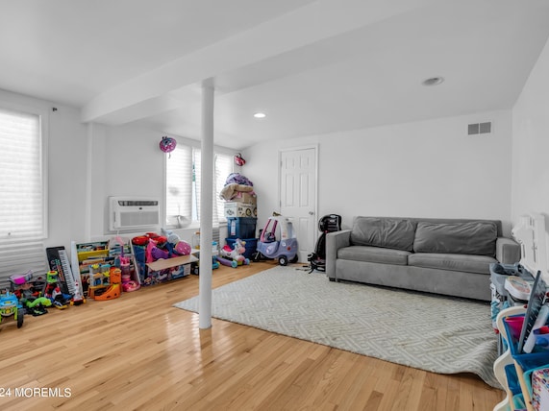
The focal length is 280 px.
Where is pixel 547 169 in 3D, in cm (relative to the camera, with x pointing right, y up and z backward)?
(206, 27, -207)

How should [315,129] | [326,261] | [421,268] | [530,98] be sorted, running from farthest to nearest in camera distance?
[315,129]
[326,261]
[421,268]
[530,98]

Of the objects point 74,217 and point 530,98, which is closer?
point 530,98

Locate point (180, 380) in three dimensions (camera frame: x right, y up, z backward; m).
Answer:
(-0.60, -1.12, -1.83)

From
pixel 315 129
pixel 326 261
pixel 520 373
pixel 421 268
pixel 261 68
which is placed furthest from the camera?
pixel 315 129

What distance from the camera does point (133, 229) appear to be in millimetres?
4372

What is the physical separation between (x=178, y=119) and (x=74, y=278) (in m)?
2.50

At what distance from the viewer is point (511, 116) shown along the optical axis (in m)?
3.68

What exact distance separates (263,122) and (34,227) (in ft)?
10.9

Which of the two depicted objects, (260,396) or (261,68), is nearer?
(260,396)

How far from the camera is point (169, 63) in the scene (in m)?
2.75

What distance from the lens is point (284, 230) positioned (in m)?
5.22

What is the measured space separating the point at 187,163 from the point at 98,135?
1556mm

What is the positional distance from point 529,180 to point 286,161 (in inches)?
150

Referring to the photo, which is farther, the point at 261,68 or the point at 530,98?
the point at 530,98

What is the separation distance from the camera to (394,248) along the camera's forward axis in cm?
416

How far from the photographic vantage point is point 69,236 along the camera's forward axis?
383 centimetres

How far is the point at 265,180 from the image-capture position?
6.01m

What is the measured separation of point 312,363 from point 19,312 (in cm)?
270

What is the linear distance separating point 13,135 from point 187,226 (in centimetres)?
262

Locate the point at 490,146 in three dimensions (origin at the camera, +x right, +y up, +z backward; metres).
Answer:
(3.04, 0.83, -3.86)

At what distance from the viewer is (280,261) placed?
5218mm

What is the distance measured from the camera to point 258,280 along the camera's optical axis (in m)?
4.14
